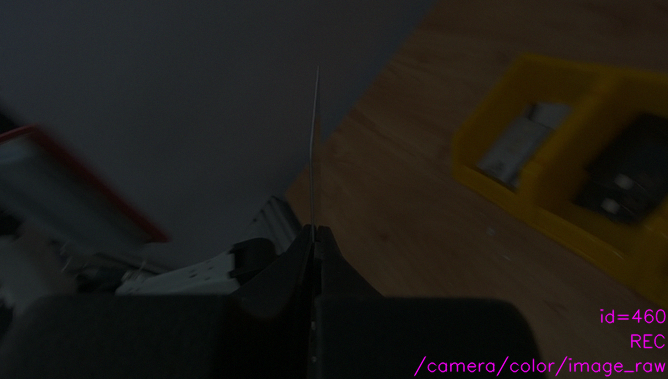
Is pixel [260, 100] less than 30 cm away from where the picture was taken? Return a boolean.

False

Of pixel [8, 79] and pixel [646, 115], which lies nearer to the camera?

Should be pixel [646, 115].

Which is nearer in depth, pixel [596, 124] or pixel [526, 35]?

Pixel [596, 124], it seems.

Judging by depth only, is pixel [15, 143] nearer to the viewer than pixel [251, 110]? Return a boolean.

True

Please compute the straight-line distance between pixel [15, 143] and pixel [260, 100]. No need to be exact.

About 62 cm apart.

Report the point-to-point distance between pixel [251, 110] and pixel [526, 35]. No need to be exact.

Roughly 54 cm in a straight line.

